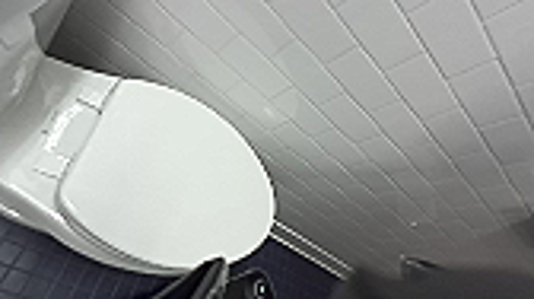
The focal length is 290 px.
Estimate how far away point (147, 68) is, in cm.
66.5
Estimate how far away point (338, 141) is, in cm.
70.6
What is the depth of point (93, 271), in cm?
81.4
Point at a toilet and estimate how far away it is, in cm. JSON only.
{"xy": [135, 176], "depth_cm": 50.0}
